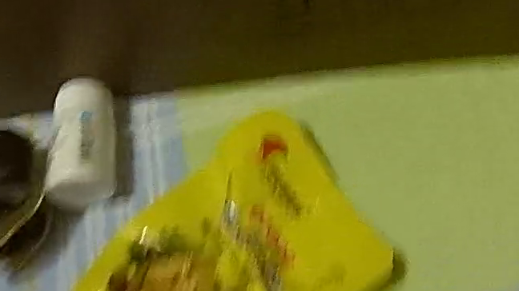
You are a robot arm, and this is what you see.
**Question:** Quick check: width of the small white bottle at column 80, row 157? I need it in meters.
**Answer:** 0.026 m wide.

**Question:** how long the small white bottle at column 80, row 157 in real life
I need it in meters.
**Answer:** Around 0.055 m long.

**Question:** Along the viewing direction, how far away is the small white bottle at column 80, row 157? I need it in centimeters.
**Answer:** It's roughly 22.7 cm from the lens.

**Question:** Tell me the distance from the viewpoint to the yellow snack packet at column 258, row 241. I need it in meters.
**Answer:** 0.204 m from the camera.

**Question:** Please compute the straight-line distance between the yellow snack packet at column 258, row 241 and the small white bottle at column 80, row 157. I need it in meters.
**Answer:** I get 0.077 m.

